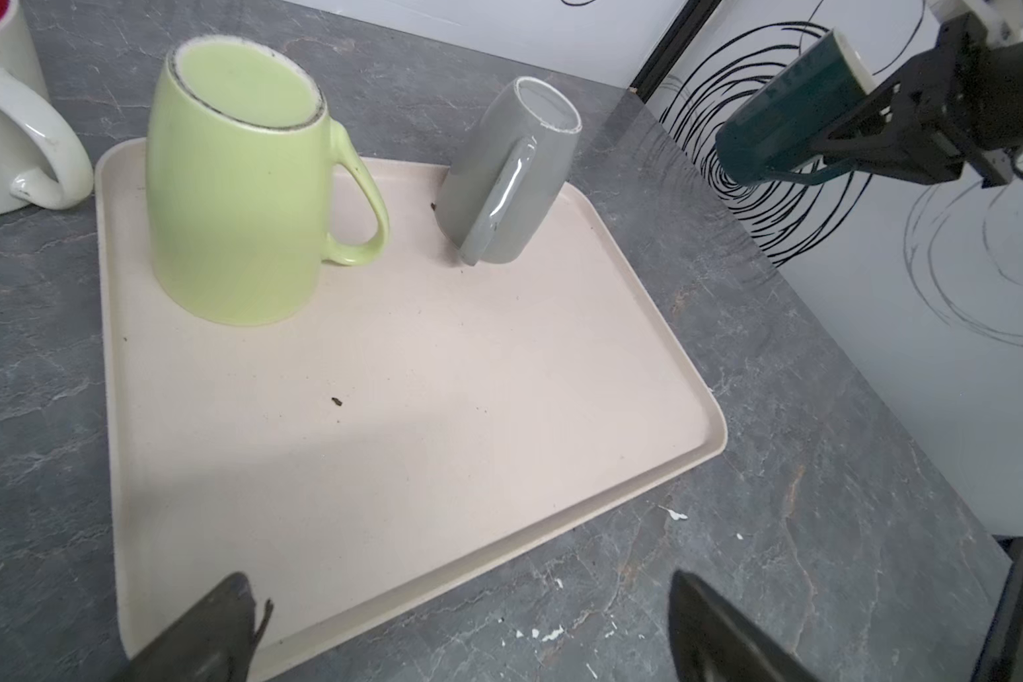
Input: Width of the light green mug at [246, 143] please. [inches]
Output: ~3.9 inches.
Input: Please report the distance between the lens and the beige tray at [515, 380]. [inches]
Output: ~11.6 inches.
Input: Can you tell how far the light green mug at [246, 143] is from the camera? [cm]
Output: ~16.8 centimetres.
